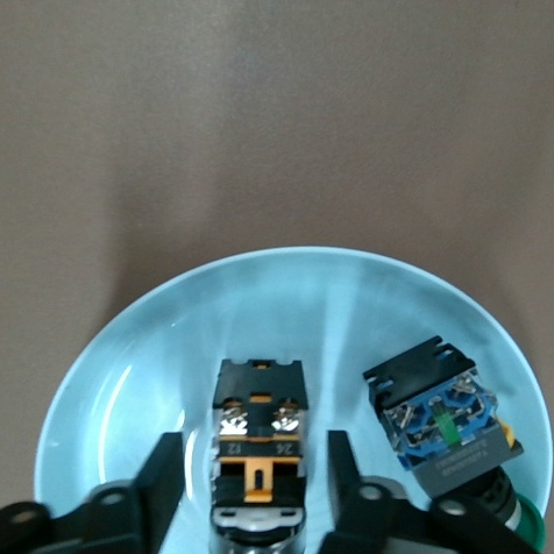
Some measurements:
**What's the left-right and up-down distance between where the gripper is pointing and the light blue plate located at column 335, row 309? No need to be exact.**
right 3 centimetres and up 5 centimetres

